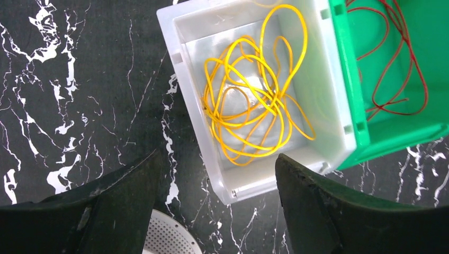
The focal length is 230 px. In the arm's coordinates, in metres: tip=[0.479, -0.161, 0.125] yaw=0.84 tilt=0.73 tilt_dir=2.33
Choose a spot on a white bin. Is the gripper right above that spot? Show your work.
White bin: pixel (182, 79)
Going straight down, the gripper lands at: (214, 146)
Error right in the image ≈ -0.023 m
Error up in the image ≈ 0.051 m
Image right, in the arm's axes = (cos(yaw), sin(yaw)) = (cos(0.84), sin(0.84)) = (0.667, 0.745)
Image up, in the arm's axes = (-sin(yaw), cos(yaw)) = (-0.745, 0.667)
Move = error right × image right + error up × image up = -0.023 × (0.667, 0.745) + 0.051 × (-0.745, 0.667) = (-0.053, 0.017) m
New position = tip + move = (0.479, -0.161) + (-0.053, 0.017) = (0.426, -0.144) m
Distance to move = √((-0.053)² + 0.017²) = 0.056 m
Lined up (within 0.02 m)? 0.056 ≥ 0.02, so no
